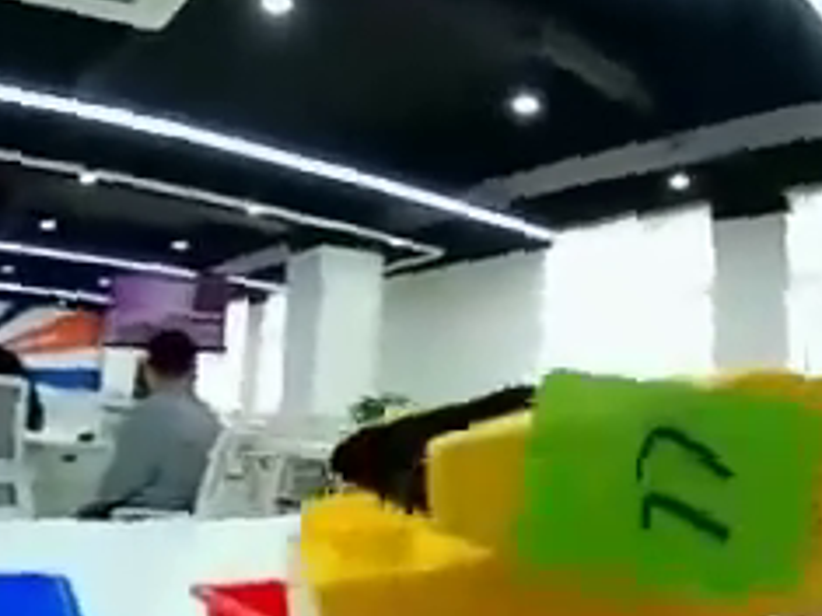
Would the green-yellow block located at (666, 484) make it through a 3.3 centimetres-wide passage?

yes

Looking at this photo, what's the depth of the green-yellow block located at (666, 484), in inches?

2.5 inches

